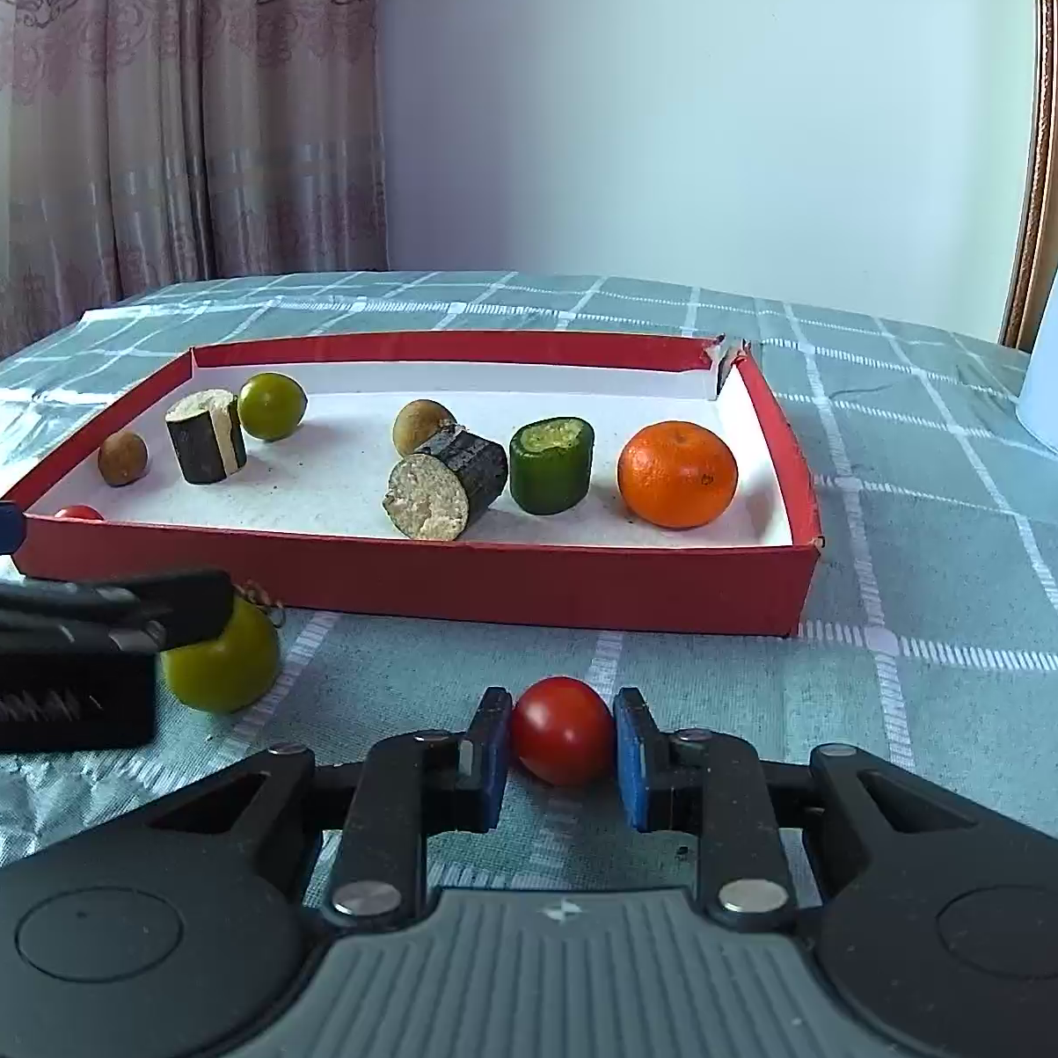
Input: To push the red tray seen at (321, 543) off the nearer of the photo's left and right edges, which side of it do I poke, left or right?
Output: right
Input: Suppose you list the objects from nearest to farthest relative to the camera. Is the red cherry tomato seen at (560, 725) listed earlier than the mandarin seen at (678, 475)?
Output: yes
